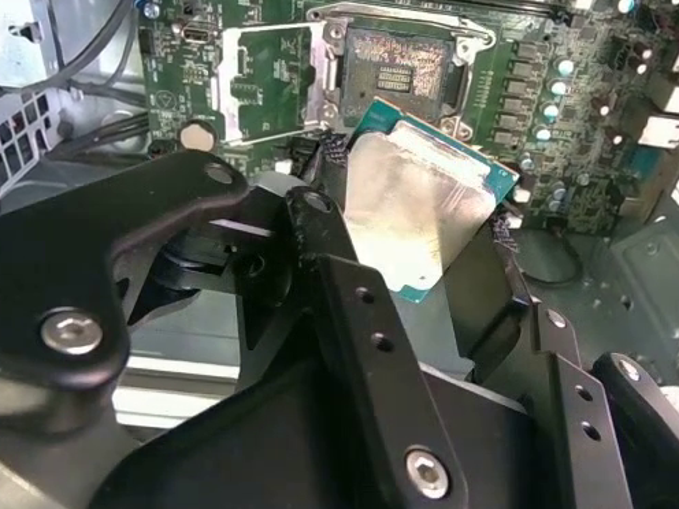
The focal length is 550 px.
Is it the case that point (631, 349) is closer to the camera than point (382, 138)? no
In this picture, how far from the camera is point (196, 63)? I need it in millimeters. about 308 millimetres
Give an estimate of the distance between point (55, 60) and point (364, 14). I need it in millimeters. about 150 millimetres
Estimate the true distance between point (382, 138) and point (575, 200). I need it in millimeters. about 252 millimetres
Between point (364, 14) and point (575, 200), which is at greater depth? point (575, 200)
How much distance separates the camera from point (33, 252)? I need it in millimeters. about 71 millimetres
